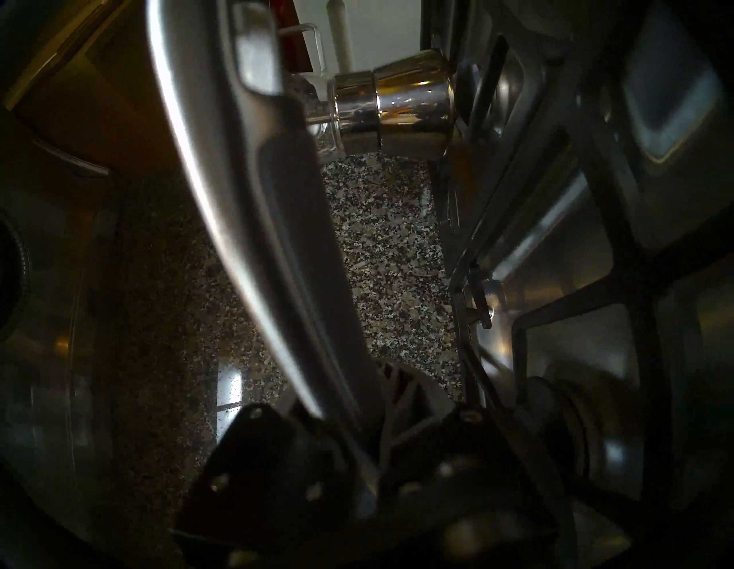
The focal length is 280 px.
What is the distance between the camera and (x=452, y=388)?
13.28 inches

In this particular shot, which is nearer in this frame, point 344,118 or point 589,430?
point 589,430

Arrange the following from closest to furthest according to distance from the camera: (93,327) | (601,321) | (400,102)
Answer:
(601,321)
(400,102)
(93,327)

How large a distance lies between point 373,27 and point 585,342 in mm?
472

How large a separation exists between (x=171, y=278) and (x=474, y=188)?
459 millimetres

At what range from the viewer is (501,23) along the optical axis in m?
0.113

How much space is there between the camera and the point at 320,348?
7.1 centimetres

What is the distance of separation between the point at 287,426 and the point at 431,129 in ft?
0.815

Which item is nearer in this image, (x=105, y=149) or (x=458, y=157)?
(x=458, y=157)

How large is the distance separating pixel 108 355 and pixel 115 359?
0.70 inches

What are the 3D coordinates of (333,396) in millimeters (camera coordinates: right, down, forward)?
(-8, 32, 76)

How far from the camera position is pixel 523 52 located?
102 mm

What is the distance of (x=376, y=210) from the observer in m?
0.420

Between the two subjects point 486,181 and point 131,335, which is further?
point 131,335

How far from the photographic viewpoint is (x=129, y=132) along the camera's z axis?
39.3cm

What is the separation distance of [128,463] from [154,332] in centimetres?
21.4

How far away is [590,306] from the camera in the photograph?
93 mm

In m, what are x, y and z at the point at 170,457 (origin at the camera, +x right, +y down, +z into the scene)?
(-0.279, 0.254, 0.347)

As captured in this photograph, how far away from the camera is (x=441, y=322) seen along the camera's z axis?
36.3 cm

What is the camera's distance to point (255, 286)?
0.062 meters

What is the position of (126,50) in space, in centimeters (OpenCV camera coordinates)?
(-36.5, -35.9, 30.7)

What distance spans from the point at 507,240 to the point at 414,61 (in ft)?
0.578

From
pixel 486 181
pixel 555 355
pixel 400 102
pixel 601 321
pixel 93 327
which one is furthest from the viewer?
pixel 93 327
